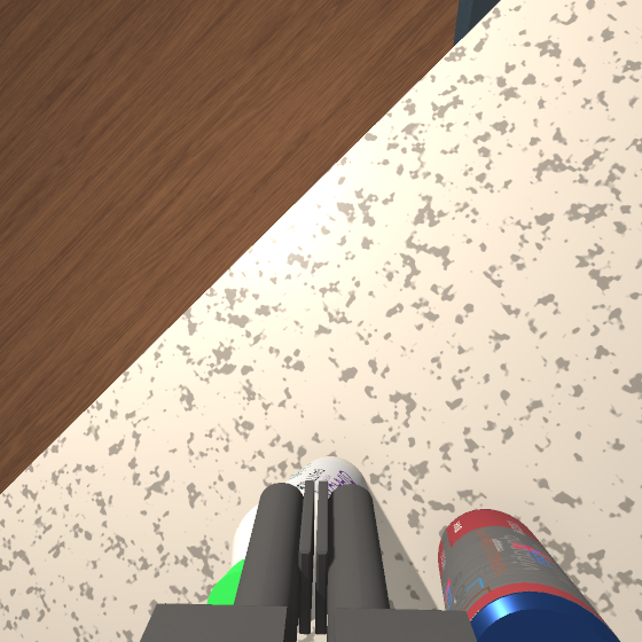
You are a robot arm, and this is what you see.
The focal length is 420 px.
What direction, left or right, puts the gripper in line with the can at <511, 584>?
right
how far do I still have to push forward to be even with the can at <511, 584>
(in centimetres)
roughly 5.5 cm
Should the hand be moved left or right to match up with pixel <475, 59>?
right
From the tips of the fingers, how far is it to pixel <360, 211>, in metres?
roughly 0.262 m
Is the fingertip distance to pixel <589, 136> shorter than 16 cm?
no
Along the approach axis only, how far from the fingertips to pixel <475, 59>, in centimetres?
roughly 27.4 cm
